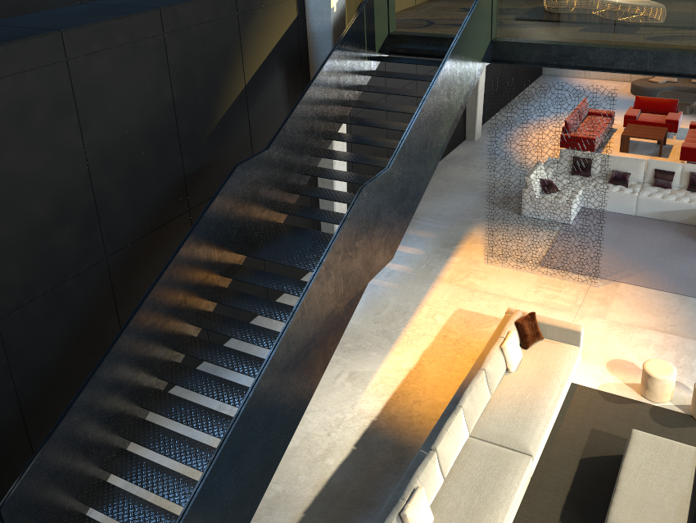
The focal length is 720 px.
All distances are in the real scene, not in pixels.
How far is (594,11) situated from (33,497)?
15740 millimetres

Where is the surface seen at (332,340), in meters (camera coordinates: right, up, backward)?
(-0.16, -0.84, -7.90)

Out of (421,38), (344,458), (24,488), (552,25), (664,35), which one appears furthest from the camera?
(552,25)

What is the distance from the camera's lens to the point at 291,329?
7.10m

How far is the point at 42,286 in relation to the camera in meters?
7.65

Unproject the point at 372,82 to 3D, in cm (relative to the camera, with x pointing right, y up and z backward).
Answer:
(44, 329, -1294)

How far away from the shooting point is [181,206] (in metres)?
9.22

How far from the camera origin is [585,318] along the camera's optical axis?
10.7 meters

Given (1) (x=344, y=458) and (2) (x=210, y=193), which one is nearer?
(1) (x=344, y=458)

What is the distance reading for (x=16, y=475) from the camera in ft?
26.1

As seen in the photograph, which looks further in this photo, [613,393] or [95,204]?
[613,393]

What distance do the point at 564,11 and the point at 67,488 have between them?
1570 centimetres

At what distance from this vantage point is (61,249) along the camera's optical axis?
7747mm

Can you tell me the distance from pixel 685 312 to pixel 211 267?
23.0 ft

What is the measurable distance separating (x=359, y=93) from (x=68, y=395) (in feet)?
18.9

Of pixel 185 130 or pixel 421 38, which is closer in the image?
pixel 185 130

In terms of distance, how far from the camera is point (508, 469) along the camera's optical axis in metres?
7.76

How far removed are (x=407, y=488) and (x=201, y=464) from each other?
207cm

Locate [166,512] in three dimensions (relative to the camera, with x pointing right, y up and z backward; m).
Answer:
(-1.77, -2.43, -7.44)

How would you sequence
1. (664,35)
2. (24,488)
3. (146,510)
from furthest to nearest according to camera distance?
1. (664,35)
2. (146,510)
3. (24,488)

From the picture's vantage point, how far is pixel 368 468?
8436 mm

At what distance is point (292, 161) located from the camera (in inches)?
379

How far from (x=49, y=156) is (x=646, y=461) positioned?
6.93m
